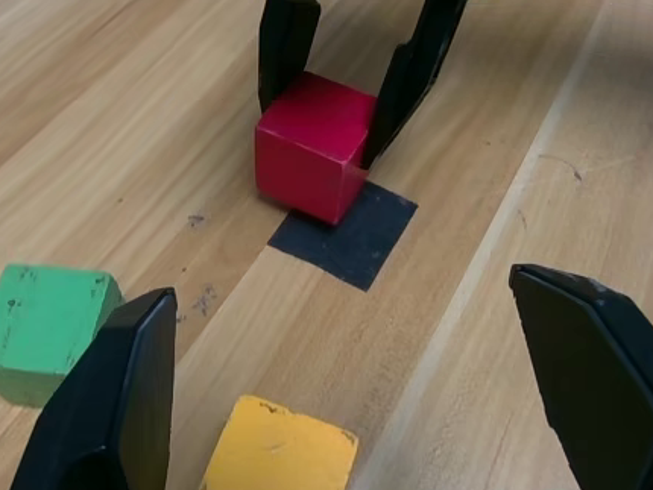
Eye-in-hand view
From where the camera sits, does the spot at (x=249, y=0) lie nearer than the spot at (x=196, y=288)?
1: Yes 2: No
2
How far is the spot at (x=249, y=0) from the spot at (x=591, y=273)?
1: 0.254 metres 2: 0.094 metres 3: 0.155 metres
1
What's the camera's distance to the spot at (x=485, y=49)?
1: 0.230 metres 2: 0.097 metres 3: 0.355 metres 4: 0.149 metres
3
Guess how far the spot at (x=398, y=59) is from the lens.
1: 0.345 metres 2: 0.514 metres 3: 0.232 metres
3
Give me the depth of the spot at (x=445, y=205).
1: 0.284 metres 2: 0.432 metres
1
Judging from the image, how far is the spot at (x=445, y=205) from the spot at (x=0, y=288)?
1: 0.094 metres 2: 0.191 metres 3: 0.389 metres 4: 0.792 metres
2
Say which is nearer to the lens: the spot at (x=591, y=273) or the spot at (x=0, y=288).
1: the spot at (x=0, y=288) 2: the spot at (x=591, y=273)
1
